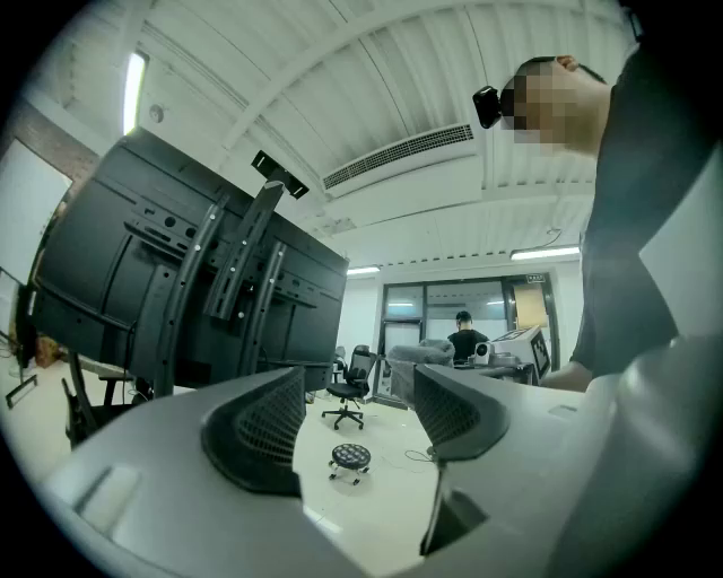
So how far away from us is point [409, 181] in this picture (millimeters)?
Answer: Roughly 1374 millimeters
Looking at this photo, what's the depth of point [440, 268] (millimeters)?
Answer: Roughly 3285 millimeters
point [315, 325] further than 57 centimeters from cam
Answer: Yes
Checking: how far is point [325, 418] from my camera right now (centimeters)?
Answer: Roughly 217.6 centimeters
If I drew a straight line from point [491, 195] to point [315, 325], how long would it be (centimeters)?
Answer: Roughly 216.5 centimeters
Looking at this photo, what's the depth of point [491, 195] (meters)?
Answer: Roughly 1.489 meters
